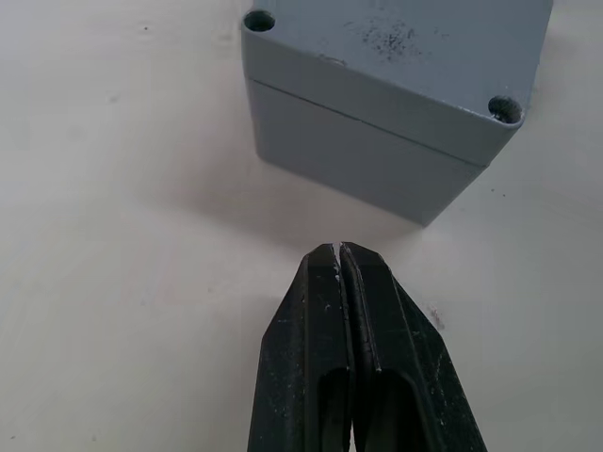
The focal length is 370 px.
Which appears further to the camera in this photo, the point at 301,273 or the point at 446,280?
the point at 446,280

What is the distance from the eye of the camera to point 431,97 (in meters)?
0.083

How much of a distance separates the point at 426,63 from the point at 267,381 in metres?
0.077

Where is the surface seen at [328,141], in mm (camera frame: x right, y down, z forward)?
(8, -25, 110)

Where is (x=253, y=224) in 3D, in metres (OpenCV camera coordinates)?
(-0.016, 0.000, 0.127)

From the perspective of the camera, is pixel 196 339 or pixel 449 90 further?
pixel 196 339

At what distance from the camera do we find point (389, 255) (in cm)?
12.6

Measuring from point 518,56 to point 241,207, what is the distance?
0.299ft

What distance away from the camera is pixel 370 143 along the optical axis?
0.340ft

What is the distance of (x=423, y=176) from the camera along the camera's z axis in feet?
0.354

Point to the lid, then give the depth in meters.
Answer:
(397, 46), 0.088 meters

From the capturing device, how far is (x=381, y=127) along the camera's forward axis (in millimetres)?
97

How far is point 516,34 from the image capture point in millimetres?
93

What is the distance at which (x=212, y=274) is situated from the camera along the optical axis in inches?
4.69

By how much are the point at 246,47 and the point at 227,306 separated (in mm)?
74

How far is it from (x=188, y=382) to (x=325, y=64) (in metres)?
0.093

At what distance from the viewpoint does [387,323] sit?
0.207 ft

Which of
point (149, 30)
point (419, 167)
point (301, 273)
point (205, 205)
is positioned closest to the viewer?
point (301, 273)
